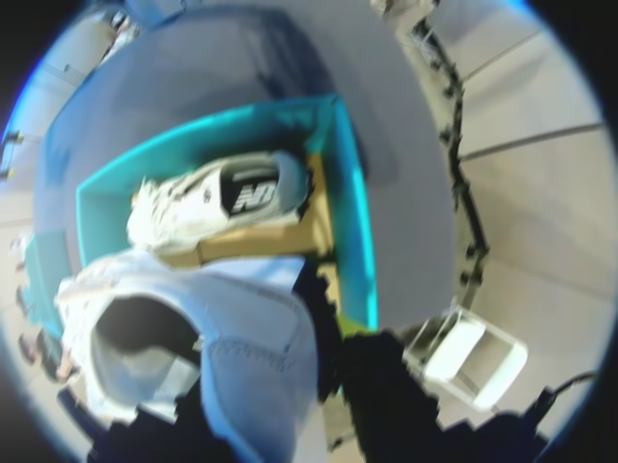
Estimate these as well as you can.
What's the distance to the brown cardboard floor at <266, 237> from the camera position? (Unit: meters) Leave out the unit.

0.29

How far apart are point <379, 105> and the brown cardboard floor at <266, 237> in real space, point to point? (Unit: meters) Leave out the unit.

0.30

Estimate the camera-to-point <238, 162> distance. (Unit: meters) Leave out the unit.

0.20

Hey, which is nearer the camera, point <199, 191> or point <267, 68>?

point <199, 191>

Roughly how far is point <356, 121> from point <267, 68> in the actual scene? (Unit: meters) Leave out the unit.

0.19

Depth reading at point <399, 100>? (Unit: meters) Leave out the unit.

0.29

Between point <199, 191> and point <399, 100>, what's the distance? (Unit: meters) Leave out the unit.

0.36

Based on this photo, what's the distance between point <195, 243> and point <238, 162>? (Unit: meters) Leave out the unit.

0.15

